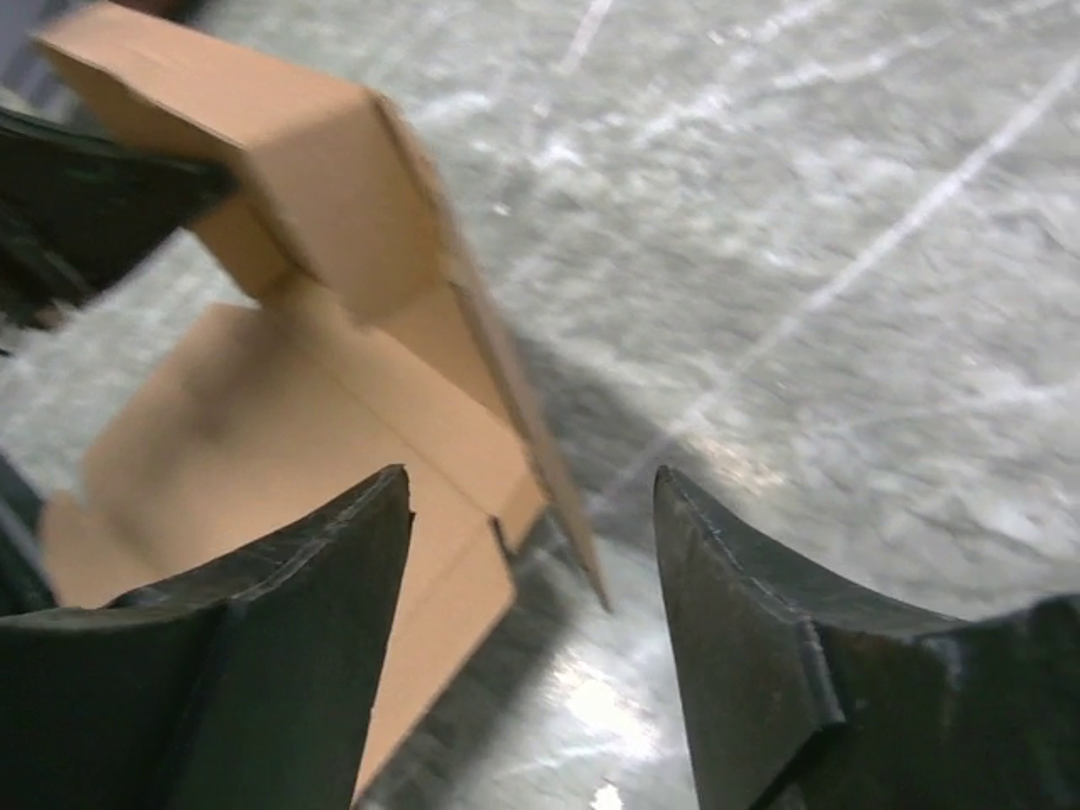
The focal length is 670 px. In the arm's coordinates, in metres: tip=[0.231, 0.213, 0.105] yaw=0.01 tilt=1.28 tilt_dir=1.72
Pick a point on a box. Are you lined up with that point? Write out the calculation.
Box: at (368, 358)
Where the gripper would land, going straight down: (659, 546)
Gap right in the image ≈ -0.117 m
Gap up in the image ≈ 0.084 m
Image right, in the arm's axes = (cos(yaw), sin(yaw)) = (cos(0.01), sin(0.01)) = (1.000, 0.010)
Image up, in the arm's axes = (-sin(yaw), cos(yaw)) = (-0.010, 1.000)
Move = gap right × image right + gap up × image up = -0.117 × (1.000, 0.010) + 0.084 × (-0.010, 1.000) = (-0.118, 0.083) m
Goal = tip + move = (0.231, 0.213) + (-0.118, 0.083) = (0.113, 0.296) m
Length of the move = √((-0.118)² + 0.083²) = 0.144 m
Lined up (within 0.02 m)? 0.144 ≥ 0.02, so no
